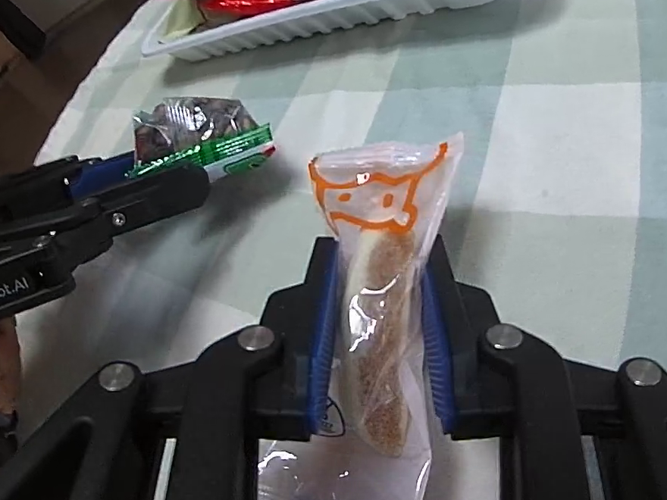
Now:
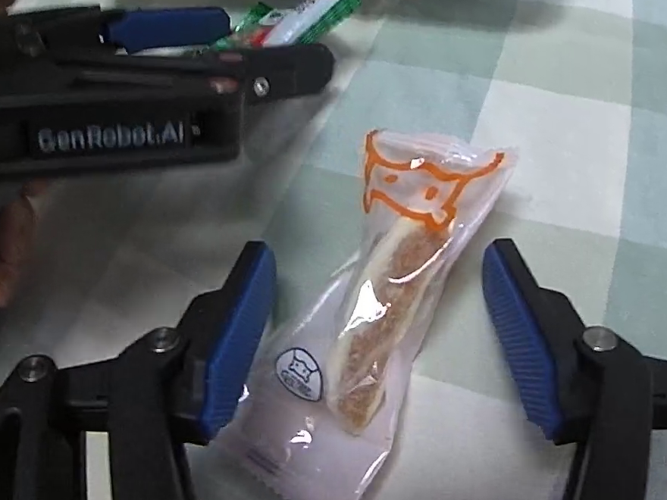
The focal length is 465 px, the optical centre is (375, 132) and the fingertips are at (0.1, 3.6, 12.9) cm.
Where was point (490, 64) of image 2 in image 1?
[500, 70]
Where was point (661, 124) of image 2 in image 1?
out of view
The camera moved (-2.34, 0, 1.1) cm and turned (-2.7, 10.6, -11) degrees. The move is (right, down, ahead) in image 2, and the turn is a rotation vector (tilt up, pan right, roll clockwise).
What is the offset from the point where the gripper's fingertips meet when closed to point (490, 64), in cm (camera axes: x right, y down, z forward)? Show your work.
Match in image 1: (500, 70)
Lens distortion: small
With the camera's turn undone = (500, 70) rotated by (2.7, -10.6, 11) degrees = (423, 66)
Shift in x = 423 - 490 = -67 px
Pixels from centre = 423 - 375 = 48 px
Depth = (focal length * move right - pixels from centre * move ahead) / shift = (465 * (-2.34) - 48 * 1.1) / (-67) = (-1088.1 - 52.8) / (-67) = -1140.9 / (-67) = 17.0 cm
Right of the camera: about 4.4 cm
Down from the camera: about -2.6 cm
From the fingertips = (right, down, depth) - fingertips = (4.4, -2.6, 17.0) - (0.1, 3.6, 12.9) = (4.3, -6.2, 4.1) cm
Is that point where the fingertips would close? no
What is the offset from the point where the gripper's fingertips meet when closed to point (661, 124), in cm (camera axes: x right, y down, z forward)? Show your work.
Match in image 1: out of view, so can't triangulate
Depth: about 14.0 cm
Right of the camera: about 10.0 cm
Down from the camera: about -0.3 cm
From the fingertips = (right, down, depth) - fingertips = (10.0, -0.3, 14.0) - (0.1, 3.6, 12.9) = (9.9, -3.9, 1.1) cm
Is that point where the fingertips would close? no
